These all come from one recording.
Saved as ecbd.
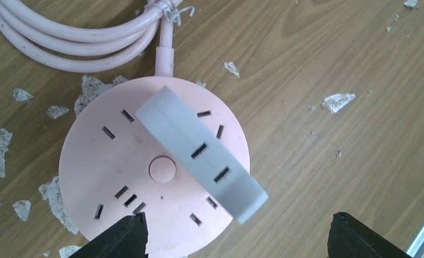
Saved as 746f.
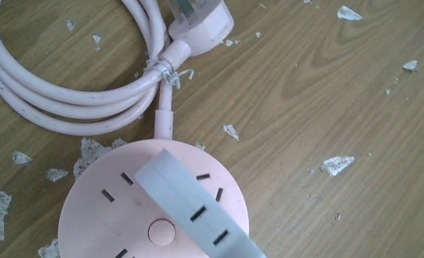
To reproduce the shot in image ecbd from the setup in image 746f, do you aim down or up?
down
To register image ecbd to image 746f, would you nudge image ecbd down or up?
down
